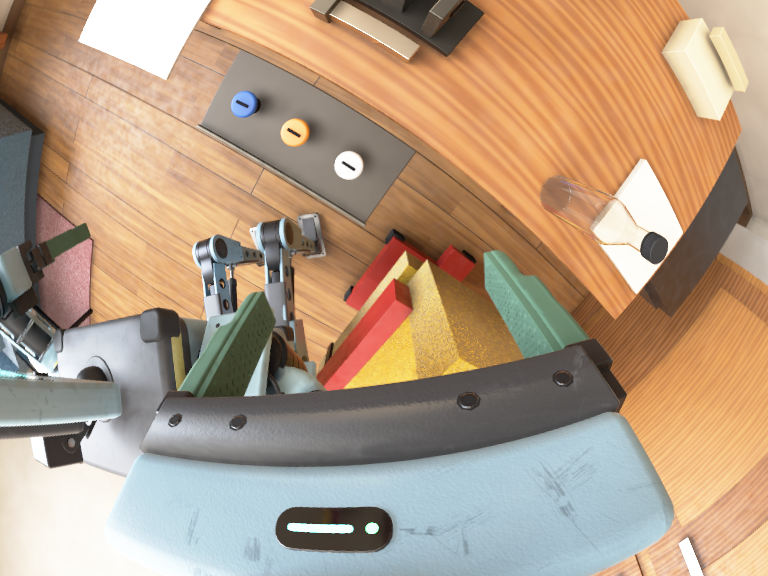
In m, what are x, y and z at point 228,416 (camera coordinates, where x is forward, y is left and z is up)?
(0.063, 0.036, -0.030)

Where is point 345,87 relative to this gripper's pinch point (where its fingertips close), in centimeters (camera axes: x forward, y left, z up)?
(24.5, 5.2, 30.0)

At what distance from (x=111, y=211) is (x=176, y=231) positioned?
1.562 feet

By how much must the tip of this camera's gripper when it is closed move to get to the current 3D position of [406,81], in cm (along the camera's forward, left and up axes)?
(24.2, -3.9, 30.9)

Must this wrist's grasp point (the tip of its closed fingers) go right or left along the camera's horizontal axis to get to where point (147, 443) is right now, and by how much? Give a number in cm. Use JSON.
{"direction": "left", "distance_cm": 5.4}

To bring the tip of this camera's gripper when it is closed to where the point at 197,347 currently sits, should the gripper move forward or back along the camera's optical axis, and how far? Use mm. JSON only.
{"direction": "forward", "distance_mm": 224}

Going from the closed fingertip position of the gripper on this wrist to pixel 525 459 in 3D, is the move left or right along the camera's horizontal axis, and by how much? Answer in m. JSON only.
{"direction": "right", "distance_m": 0.028}

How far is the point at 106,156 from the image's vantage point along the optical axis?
1.038 metres

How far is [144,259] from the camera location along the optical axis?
1.325 m

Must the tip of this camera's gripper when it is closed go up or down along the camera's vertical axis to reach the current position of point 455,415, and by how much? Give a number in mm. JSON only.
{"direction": "down", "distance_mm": 24}

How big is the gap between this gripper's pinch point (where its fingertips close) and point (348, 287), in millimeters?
1285

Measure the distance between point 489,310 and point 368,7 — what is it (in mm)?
730

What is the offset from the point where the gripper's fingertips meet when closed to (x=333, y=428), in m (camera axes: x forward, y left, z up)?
(-0.096, 0.005, -0.027)

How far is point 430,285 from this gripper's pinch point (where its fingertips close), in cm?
55.7

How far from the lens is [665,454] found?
0.695 metres

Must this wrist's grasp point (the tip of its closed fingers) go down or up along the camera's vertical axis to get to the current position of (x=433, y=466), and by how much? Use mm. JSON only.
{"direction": "down", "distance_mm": 29}

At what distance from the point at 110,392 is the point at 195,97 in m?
1.290

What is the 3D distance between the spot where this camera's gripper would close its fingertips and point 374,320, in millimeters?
599

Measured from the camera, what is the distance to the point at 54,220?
113.9 cm

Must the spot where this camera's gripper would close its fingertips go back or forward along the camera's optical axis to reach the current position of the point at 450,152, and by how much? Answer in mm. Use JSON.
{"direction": "forward", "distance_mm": 296}
